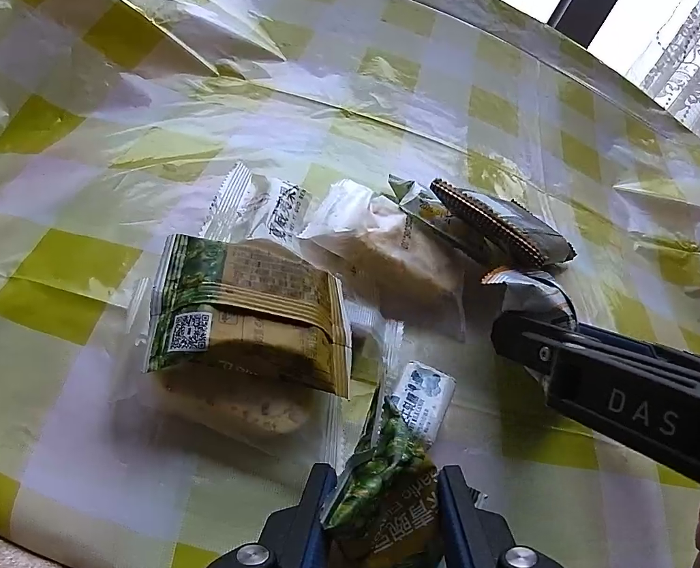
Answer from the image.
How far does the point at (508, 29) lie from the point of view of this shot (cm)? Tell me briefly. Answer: The scene depth at the point at (508, 29) is 44.9 cm.
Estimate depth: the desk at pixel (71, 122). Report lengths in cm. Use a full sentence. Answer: From the viewpoint of this photo, the desk at pixel (71, 122) is 23.3 cm away.
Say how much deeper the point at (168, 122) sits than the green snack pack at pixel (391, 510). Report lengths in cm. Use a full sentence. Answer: Relative to the camera, the point at (168, 122) is deeper than the green snack pack at pixel (391, 510) by 15.8 cm.
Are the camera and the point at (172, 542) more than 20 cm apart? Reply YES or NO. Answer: NO
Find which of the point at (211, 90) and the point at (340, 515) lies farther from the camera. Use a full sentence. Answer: From the camera's viewpoint, the farther of the point at (211, 90) and the point at (340, 515) is the point at (211, 90).
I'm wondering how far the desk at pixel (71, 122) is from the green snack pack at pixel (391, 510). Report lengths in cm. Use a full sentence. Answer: The green snack pack at pixel (391, 510) and the desk at pixel (71, 122) are 30.4 cm apart.
